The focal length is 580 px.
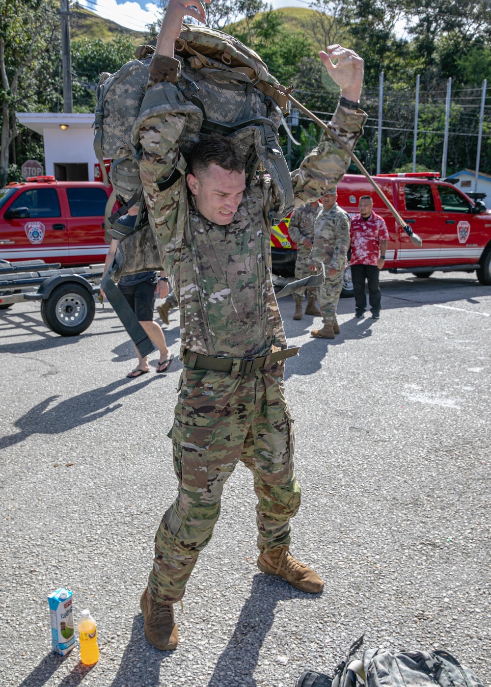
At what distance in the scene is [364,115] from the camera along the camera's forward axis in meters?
2.59

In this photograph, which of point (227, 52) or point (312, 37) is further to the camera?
point (312, 37)

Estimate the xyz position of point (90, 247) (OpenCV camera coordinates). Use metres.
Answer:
(-3.08, -1.91, 11.53)

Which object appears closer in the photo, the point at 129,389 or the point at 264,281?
the point at 264,281

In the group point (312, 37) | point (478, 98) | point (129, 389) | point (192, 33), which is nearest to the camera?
point (192, 33)

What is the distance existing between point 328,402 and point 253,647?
324cm

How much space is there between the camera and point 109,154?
7.61ft

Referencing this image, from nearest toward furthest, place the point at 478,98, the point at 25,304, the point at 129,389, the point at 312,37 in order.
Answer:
1. the point at 129,389
2. the point at 25,304
3. the point at 478,98
4. the point at 312,37

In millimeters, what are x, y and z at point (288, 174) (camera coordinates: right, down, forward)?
(179, -706, 2430)

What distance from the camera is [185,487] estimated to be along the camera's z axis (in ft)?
7.74

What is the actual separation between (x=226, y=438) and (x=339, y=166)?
4.19 ft

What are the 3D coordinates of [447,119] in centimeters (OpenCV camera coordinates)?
(1208, -1338, 3481)

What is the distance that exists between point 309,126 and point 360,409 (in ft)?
111

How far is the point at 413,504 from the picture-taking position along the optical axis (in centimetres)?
370

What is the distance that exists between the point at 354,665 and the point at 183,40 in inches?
89.6

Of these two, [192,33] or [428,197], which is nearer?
[192,33]

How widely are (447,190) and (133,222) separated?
11.4 meters

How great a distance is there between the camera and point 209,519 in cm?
241

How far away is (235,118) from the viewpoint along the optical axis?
2.31 metres

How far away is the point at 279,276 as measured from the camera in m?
12.0

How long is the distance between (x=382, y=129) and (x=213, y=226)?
45.1 m

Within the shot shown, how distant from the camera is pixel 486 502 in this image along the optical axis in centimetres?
371

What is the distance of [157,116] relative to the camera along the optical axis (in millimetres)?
1997
